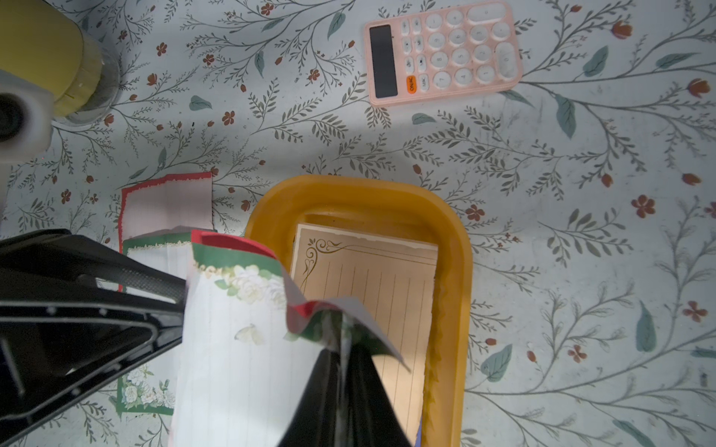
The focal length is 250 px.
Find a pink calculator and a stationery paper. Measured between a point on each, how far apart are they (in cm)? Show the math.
Pink calculator: at (442, 49), depth ≈ 24.4 cm
Stationery paper: at (232, 328), depth ≈ 11.2 cm
Gap across the image ≈ 24.6 cm
Depth gap = 24.4 - 11.2 = 13.2 cm
Total distance = sqrt(gap across the image^2 + depth gap^2) = sqrt(24.6^2 + 13.2^2) = 27.9 cm
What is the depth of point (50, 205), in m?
0.320
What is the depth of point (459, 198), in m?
0.236
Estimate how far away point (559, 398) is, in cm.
20.3
